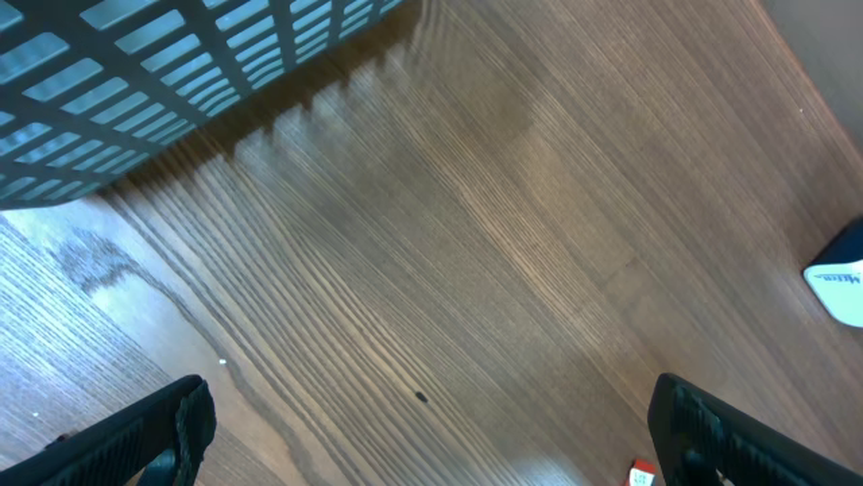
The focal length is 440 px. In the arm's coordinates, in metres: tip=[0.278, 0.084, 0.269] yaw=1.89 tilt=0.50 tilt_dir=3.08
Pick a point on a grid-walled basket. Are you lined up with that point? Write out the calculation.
Grid-walled basket: pixel (124, 69)
Where the gripper would land: (363, 284)
Offset right in the image ≈ -0.108 m
Offset up in the image ≈ 0.106 m
Image right, in the arm's axes = (cos(yaw), sin(yaw)) = (cos(1.89), sin(1.89)) = (-0.314, 0.949)
Image up, in the arm's axes = (-sin(yaw), cos(yaw)) = (-0.949, -0.314)
Move = offset right × image right + offset up × image up = -0.108 × (-0.314, 0.949) + 0.106 × (-0.949, -0.314) = (-0.067, -0.136) m
New position = tip + move = (0.278, 0.084) + (-0.067, -0.136) = (0.211, -0.052) m
Length of the move = √((-0.067)² + (-0.136)²) = 0.152 m
Lined up (within 0.02 m)? 0.152 ≥ 0.02, so no
